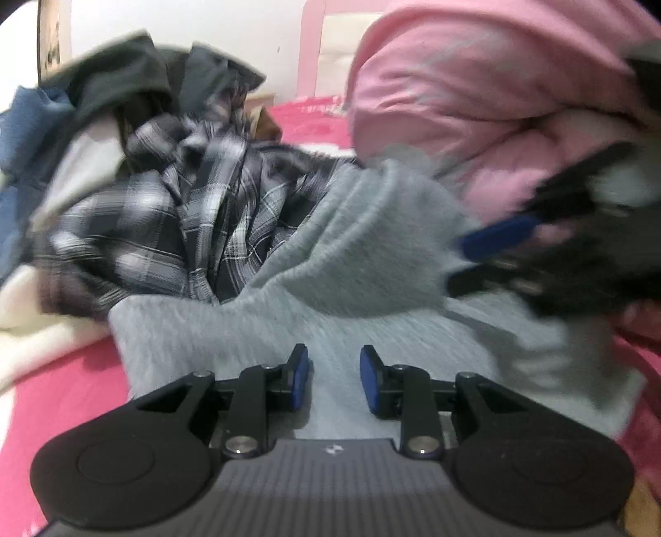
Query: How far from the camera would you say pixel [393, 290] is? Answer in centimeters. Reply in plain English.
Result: From the viewpoint of this photo, pixel [393, 290] is 14.9 cm away.
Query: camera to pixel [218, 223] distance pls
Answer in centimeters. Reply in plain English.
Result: Seen from the camera, pixel [218, 223] lies at a depth of 21.4 cm.
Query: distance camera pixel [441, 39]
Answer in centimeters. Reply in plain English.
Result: From the viewpoint of this photo, pixel [441, 39] is 13.7 cm away.
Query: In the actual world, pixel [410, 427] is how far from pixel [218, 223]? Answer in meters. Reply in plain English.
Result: A string stretched from pixel [410, 427] to pixel [218, 223] would measure 0.199 m.
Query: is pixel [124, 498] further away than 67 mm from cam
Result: No
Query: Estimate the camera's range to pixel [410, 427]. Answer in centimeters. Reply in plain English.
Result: The camera is separated from pixel [410, 427] by 6.6 cm.
